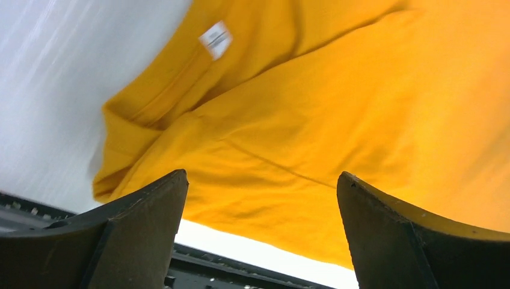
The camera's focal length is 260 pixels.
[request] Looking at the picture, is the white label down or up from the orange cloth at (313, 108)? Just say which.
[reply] Up
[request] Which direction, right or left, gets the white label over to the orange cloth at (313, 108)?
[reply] Right
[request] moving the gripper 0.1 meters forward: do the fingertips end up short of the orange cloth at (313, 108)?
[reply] No
